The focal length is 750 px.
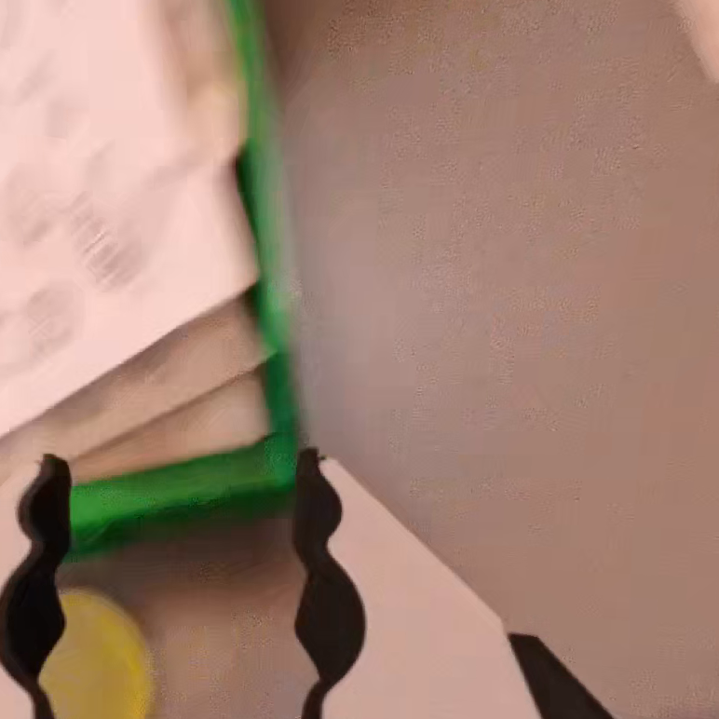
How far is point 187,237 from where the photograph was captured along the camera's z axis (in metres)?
0.178

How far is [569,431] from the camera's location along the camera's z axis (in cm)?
26.8

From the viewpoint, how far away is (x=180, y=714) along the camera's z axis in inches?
9.01

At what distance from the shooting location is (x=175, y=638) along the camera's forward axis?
240 mm

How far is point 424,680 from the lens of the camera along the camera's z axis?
85 mm

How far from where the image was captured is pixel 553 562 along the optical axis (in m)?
0.249

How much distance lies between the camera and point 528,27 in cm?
33.5

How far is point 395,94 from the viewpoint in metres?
0.329

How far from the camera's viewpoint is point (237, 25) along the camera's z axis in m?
0.212
